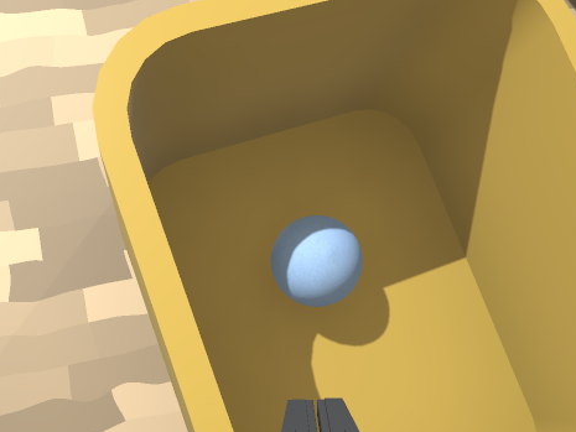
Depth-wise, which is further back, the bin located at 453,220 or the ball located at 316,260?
bin
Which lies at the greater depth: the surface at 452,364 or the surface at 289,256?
surface at 452,364
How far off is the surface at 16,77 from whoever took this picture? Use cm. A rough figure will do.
20
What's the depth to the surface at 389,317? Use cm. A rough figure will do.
21
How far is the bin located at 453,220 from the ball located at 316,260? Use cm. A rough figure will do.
7
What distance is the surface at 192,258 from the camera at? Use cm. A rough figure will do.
20
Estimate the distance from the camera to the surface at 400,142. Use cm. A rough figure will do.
22
